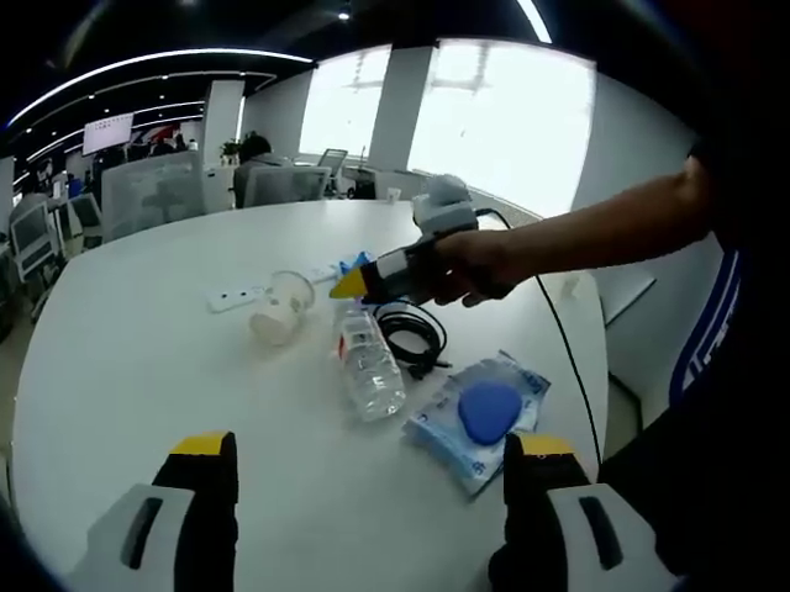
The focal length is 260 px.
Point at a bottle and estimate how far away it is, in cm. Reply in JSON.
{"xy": [374, 381], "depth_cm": 25.6}
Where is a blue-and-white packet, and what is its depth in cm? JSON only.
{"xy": [437, 428], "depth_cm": 24.9}
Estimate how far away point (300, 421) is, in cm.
24.6
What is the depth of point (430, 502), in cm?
19.4
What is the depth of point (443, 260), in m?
0.267
